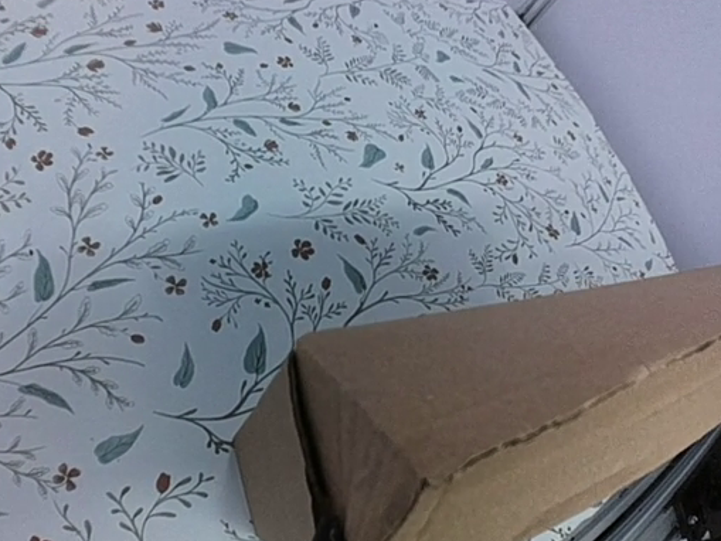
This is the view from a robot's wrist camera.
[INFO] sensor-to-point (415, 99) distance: 47.6 centimetres
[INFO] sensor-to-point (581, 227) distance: 50.7 centimetres
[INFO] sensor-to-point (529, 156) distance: 52.2 centimetres
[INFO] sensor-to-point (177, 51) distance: 37.3 centimetres
